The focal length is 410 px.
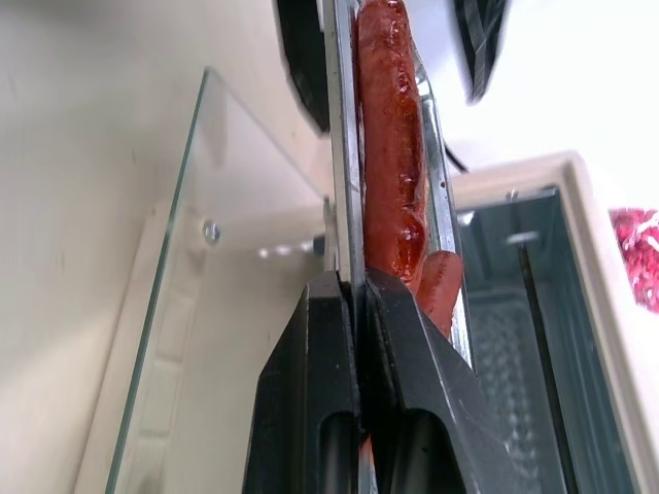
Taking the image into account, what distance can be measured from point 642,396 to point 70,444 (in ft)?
0.781

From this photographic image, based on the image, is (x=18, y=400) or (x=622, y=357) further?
(x=622, y=357)

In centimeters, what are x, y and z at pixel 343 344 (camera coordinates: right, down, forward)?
(0.3, 1.6, 6.6)

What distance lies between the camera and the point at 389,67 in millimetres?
111

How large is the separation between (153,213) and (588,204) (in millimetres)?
225

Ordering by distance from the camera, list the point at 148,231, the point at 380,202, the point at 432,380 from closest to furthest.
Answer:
the point at 432,380 → the point at 380,202 → the point at 148,231

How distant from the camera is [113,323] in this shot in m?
0.167

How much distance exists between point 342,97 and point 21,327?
5.20 inches

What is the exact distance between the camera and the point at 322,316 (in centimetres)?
7.1

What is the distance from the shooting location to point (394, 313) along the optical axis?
71 millimetres

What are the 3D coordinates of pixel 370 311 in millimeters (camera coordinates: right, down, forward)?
(9, 12, 76)

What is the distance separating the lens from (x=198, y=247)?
0.690 feet

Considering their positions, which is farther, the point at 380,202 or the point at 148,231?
the point at 148,231

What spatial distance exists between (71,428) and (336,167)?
135 millimetres

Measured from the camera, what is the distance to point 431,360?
63 mm

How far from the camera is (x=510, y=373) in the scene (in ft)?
0.923

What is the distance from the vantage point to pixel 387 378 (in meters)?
0.062
